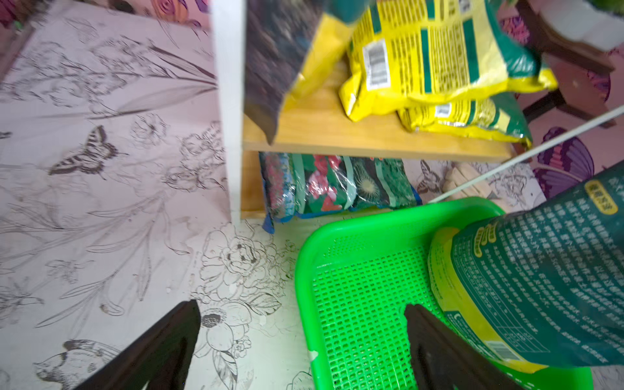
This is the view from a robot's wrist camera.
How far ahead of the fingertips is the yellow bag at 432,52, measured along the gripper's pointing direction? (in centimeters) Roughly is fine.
13 cm
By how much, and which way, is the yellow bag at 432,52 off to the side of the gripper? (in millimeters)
Right by 101 mm
